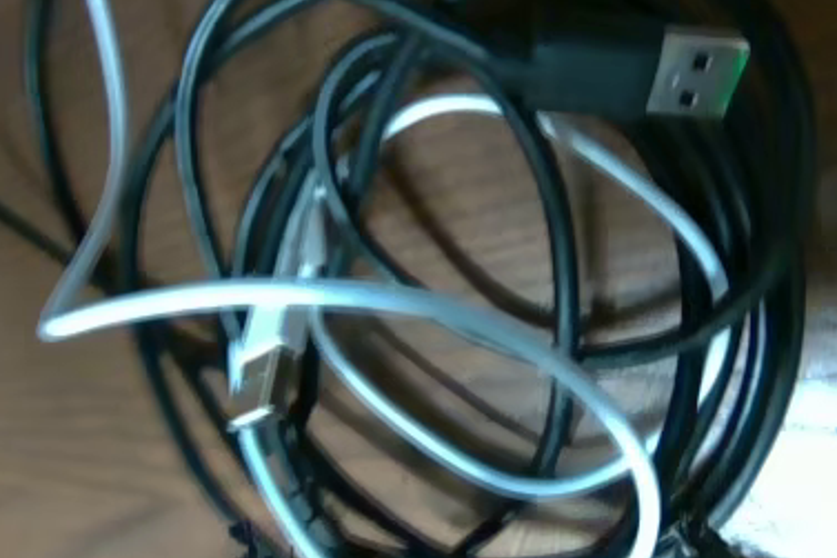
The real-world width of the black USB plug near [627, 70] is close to 1.3 cm.
